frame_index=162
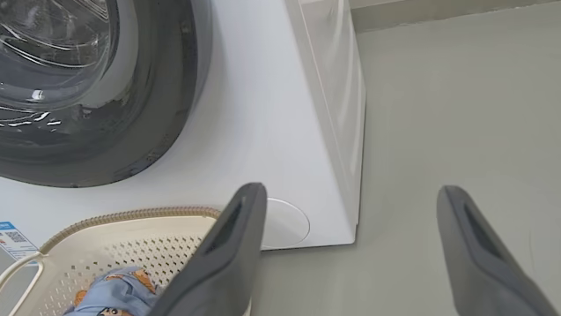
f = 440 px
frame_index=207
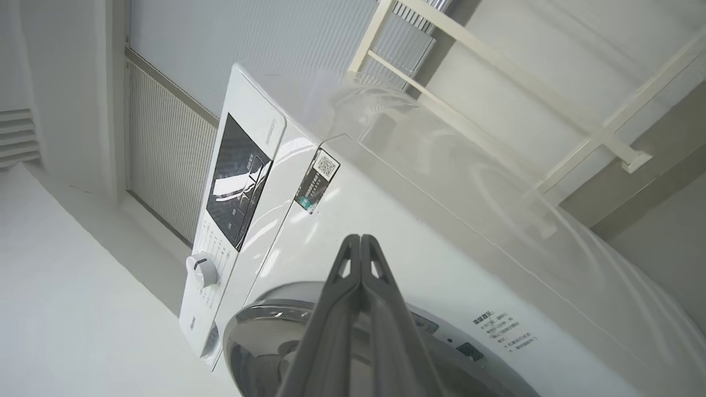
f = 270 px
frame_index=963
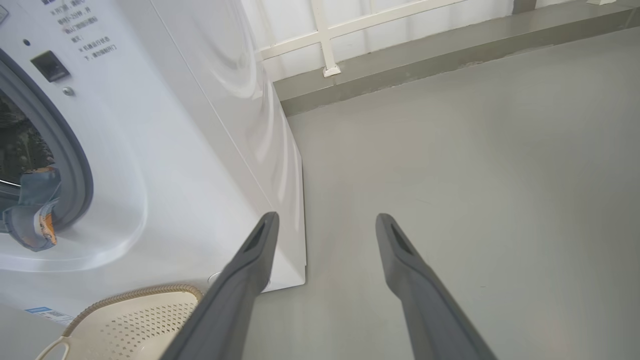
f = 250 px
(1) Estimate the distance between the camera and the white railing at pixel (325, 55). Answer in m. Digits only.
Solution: 0.976
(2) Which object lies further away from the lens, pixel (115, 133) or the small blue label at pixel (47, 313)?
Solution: small blue label at pixel (47, 313)
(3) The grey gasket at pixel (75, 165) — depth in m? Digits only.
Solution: 0.264
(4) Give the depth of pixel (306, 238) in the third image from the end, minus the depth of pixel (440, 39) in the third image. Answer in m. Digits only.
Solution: -0.402
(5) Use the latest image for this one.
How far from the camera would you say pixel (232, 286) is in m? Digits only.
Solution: 0.071
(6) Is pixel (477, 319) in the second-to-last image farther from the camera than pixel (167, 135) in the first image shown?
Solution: no
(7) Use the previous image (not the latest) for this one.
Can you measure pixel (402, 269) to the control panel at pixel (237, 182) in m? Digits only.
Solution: 0.200
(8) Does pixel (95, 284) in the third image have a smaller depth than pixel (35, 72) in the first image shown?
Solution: yes
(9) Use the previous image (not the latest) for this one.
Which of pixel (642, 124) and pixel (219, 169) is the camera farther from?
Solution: pixel (642, 124)
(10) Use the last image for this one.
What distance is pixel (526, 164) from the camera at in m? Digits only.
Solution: 0.541
